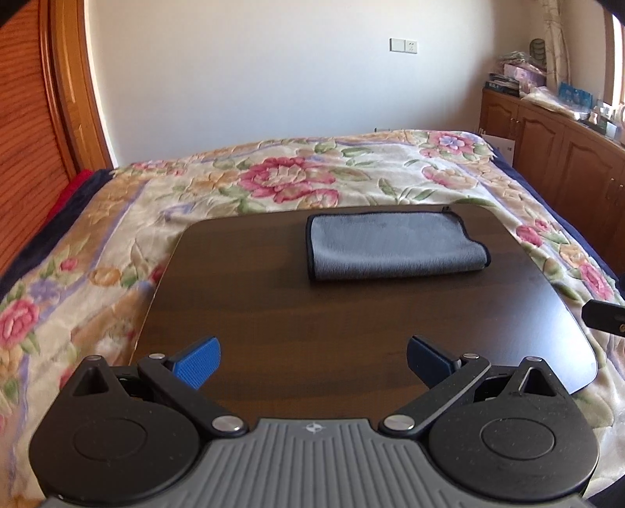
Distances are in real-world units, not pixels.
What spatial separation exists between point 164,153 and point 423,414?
1961 millimetres

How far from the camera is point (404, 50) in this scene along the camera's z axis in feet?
4.17

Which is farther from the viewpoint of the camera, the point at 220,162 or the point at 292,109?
the point at 292,109

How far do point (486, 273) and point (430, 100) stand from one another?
1.56 meters

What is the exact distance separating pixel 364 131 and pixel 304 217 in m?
1.33

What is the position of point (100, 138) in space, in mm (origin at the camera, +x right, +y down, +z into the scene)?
(-1350, -834, 1311)

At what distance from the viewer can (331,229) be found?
501mm

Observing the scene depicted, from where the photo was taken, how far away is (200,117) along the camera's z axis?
145.5 centimetres

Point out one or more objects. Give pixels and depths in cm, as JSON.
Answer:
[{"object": "switch plate", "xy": [400, 45], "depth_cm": 124.9}, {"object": "floral blanket", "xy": [273, 183], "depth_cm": 72.1}, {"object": "dark wood board", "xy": [273, 312], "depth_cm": 37.8}]

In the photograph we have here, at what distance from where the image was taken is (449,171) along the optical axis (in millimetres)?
739

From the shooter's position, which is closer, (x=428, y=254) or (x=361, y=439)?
(x=361, y=439)

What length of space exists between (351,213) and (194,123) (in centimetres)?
144.6

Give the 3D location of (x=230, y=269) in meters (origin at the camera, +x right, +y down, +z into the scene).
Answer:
(-0.135, -0.002, 0.448)

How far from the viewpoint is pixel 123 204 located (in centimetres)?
63.2

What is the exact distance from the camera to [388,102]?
4.884 feet

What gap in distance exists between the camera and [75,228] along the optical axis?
0.54 meters

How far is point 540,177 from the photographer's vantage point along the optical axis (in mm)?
1118
